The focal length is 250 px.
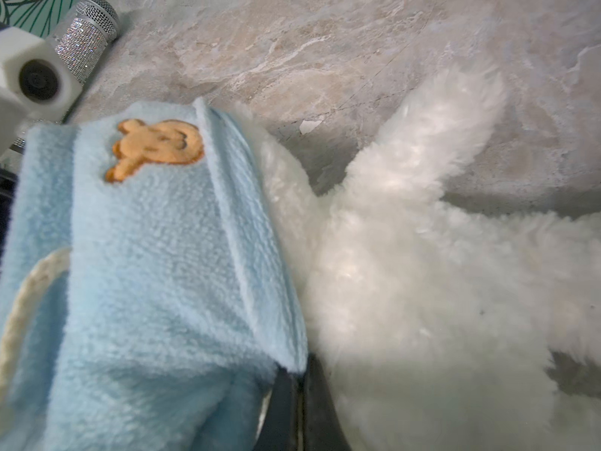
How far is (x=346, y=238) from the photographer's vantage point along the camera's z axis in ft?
0.333

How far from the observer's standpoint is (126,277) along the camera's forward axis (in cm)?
7.1

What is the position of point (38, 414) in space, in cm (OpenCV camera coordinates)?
(-7.3, 4.9, 7.1)

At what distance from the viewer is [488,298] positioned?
10.1cm

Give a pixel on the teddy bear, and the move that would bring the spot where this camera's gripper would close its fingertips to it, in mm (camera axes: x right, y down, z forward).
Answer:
(417, 280), offset (46, -29, 2)

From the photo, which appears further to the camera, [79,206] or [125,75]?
[125,75]

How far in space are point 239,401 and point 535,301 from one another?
121 millimetres

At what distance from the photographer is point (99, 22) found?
1.144 ft

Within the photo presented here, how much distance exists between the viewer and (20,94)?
128 millimetres

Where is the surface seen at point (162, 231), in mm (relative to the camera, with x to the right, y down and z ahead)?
(-41, 2, 75)

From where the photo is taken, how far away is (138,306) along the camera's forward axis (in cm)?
7.1

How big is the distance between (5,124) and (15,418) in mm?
143

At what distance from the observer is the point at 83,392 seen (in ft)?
0.211

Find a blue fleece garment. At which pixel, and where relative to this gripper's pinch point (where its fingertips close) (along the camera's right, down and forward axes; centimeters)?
[147,250], offset (-4.3, -4.2, -2.2)

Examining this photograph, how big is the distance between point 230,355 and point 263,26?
345 millimetres

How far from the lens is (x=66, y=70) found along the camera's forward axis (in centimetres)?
14.2

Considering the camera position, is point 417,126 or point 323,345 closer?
point 323,345

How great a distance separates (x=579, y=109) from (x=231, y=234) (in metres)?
0.251

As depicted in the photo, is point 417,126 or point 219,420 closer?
point 219,420
